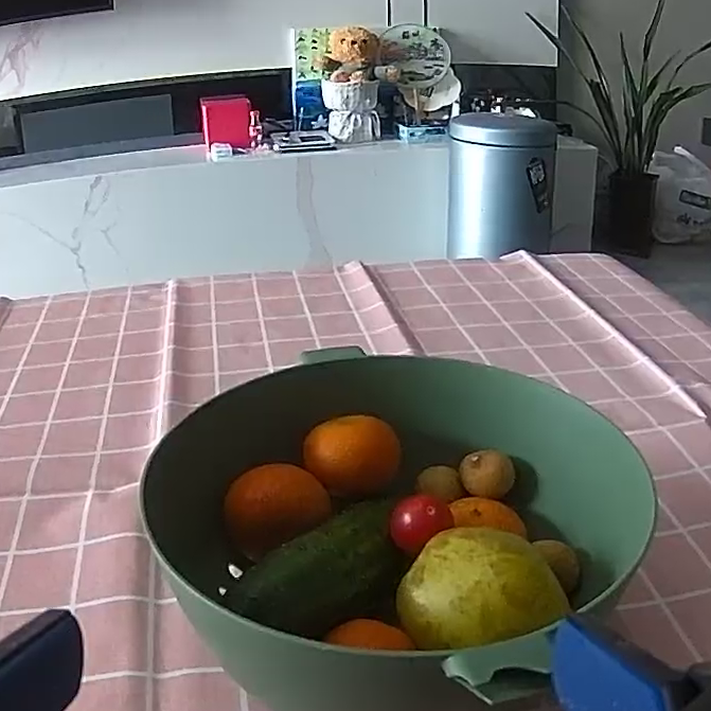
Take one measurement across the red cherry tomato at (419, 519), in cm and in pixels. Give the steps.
True size ≈ 2.6 cm
Opposite edges: (392, 540), (443, 502)
Size in pixels = sqrt((443 - 392)^2 + (540 - 502)^2) = 64 px
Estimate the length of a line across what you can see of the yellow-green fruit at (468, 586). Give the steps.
True size ≈ 5.7 cm
Opposite edges: (397, 608), (548, 563)
Size in pixels = sqrt((548 - 397)^2 + (608 - 563)^2) = 158 px
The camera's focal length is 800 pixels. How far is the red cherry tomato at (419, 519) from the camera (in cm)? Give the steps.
Distance from the camera = focal length * true size / size in pixels = 800 * 2.6 / 64 = 32.5 cm
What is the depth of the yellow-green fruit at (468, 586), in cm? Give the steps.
Distance from the camera = focal length * true size / size in pixels = 800 * 5.7 / 158 = 28.9 cm
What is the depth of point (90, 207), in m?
1.730
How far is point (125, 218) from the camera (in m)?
1.759
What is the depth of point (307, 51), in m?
1.850
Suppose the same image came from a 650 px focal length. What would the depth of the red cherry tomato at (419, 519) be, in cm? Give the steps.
Distance from the camera = focal length * true size / size in pixels = 650 * 2.6 / 64 = 26.4 cm
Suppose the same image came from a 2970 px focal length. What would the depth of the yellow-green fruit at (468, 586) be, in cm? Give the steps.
Distance from the camera = focal length * true size / size in pixels = 2970 * 5.7 / 158 = 107.1 cm
